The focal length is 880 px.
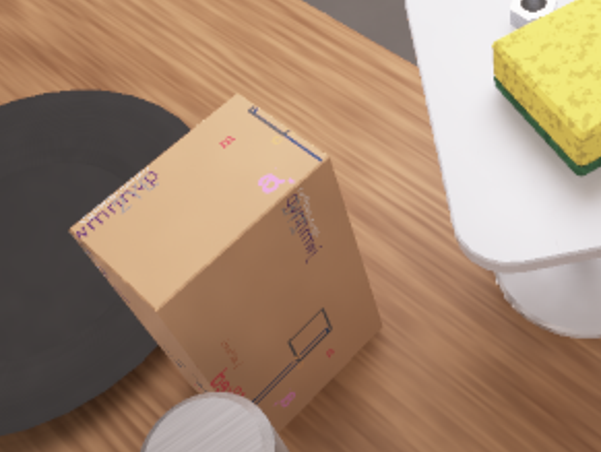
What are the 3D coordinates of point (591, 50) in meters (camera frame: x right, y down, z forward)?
(0.117, -0.071, 0.343)

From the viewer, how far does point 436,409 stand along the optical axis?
0.468m

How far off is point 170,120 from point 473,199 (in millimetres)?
306

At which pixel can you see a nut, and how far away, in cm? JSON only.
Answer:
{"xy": [531, 3], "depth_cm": 39.6}

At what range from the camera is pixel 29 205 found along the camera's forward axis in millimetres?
607

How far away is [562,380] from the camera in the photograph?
46.0 cm

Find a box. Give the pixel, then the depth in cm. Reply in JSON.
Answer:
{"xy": [240, 261], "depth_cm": 37.2}

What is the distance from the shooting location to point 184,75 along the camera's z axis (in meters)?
0.652

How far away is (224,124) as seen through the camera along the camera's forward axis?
398 millimetres

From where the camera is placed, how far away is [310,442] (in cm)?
47.5

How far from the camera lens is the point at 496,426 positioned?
0.456m

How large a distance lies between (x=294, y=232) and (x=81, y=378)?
189mm

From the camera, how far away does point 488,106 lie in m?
0.373

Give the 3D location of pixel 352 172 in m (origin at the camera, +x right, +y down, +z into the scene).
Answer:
(0.034, -0.035, 0.570)
